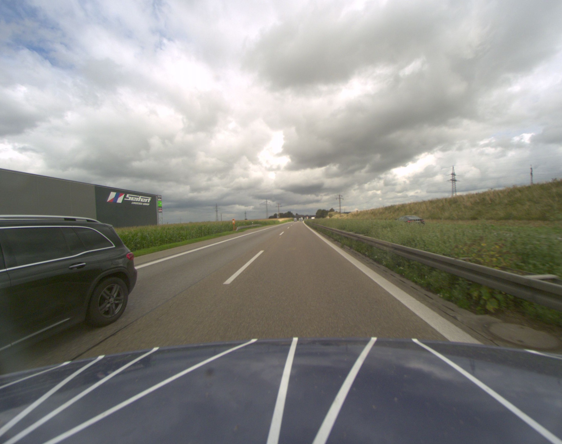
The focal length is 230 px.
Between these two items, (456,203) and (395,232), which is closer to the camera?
(395,232)

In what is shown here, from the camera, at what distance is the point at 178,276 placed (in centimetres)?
749

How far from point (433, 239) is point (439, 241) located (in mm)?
477

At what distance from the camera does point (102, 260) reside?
382 centimetres

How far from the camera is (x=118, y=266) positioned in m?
4.09

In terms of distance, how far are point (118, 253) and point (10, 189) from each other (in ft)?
226

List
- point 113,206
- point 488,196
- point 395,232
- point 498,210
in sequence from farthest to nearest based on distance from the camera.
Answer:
1. point 113,206
2. point 488,196
3. point 498,210
4. point 395,232

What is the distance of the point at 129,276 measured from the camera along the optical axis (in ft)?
13.5

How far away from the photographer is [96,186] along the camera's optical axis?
70.4m

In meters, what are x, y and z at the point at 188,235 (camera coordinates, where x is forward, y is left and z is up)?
(28.05, 10.61, -1.58)

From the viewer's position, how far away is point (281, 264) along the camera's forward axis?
876 cm

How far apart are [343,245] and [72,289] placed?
34.3 feet

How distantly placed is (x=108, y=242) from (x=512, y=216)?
33.9 metres

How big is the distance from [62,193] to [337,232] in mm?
72816

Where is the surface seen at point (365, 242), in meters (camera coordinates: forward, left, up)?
(9.39, -3.56, -0.84)

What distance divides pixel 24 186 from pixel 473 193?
8631cm

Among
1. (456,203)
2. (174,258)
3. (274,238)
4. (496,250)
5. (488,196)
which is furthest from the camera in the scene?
(456,203)

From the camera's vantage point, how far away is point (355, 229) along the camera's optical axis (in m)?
12.6

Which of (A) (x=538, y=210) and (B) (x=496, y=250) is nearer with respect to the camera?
(B) (x=496, y=250)

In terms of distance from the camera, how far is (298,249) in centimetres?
1268

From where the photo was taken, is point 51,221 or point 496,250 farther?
point 51,221

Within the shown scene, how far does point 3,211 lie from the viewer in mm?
49036

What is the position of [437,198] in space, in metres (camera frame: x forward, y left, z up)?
(44.64, -31.76, 4.70)
